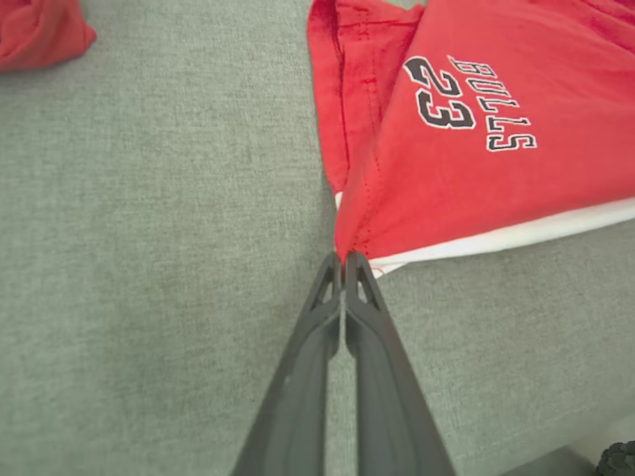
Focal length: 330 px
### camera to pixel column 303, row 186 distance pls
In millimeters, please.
125 millimeters

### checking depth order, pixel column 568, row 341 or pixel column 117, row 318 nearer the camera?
pixel column 117, row 318

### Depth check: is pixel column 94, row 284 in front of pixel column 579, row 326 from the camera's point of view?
yep

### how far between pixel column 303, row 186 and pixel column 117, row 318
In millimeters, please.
76 millimeters

